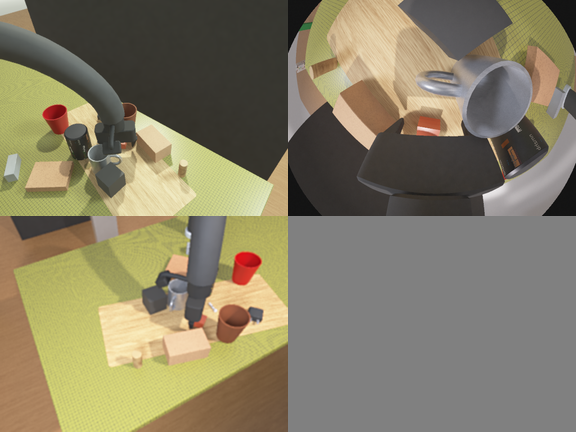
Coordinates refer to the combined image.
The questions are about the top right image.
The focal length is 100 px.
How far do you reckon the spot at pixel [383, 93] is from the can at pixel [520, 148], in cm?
20.3
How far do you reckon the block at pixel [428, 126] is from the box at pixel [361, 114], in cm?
10.1
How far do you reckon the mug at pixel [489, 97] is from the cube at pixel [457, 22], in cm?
10.5
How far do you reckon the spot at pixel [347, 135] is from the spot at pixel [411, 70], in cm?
58.1
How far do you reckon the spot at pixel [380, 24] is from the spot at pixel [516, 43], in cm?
19.9
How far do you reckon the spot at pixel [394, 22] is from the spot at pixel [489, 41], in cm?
12.6
